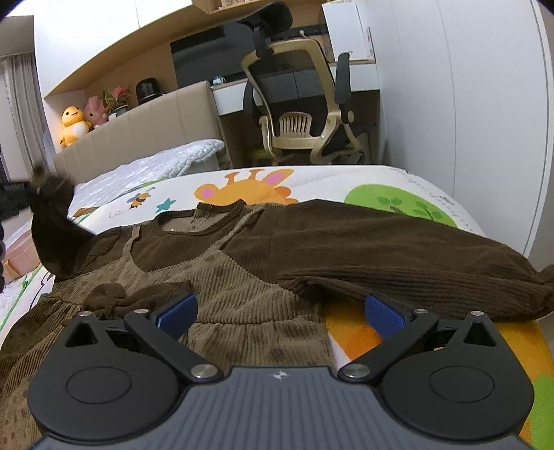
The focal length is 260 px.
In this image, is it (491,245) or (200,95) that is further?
(200,95)

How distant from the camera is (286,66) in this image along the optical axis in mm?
1001

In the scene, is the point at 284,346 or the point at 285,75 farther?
the point at 285,75

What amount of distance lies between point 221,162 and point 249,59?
0.575 m

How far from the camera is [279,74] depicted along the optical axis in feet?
3.668

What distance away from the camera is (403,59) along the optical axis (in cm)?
75.8

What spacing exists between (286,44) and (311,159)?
0.508 meters

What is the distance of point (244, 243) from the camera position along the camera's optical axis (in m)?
0.238

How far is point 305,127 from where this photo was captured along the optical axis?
41.67 inches

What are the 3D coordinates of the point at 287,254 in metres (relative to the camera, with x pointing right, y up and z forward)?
(0.006, -0.015, 0.214)

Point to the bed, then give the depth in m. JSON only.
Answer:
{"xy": [346, 180], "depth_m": 0.361}

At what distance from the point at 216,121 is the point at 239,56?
543 mm

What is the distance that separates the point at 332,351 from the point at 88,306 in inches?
8.66

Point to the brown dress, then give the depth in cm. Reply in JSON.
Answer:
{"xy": [242, 277], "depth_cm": 20.2}

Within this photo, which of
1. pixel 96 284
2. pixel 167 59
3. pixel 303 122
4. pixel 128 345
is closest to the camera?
pixel 128 345

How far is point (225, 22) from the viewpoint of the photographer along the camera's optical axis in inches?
52.04

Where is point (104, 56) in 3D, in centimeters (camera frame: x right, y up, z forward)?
(-123.2, 124.9, 114.2)

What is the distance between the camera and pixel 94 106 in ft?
5.061

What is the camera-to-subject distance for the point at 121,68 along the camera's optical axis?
1.485 m
